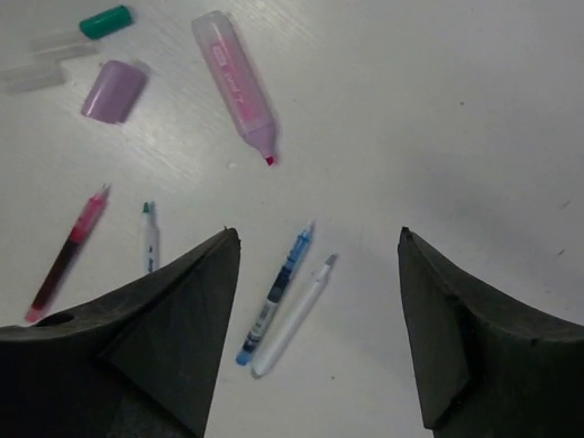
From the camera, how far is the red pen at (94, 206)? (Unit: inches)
The camera is separated from the red pen at (94, 206) by 12.1 in.

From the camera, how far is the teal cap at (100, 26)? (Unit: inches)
The camera is separated from the teal cap at (100, 26) by 11.1 in.

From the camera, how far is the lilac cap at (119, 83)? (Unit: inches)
The camera is separated from the lilac cap at (119, 83) by 11.1 in.

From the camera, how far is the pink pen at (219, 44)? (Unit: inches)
The camera is separated from the pink pen at (219, 44) by 11.1 in.

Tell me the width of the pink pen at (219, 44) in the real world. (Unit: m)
The breadth of the pink pen at (219, 44) is about 0.024 m.

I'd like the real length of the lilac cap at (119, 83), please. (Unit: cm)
Along its longest axis, the lilac cap at (119, 83) measures 4.1 cm.

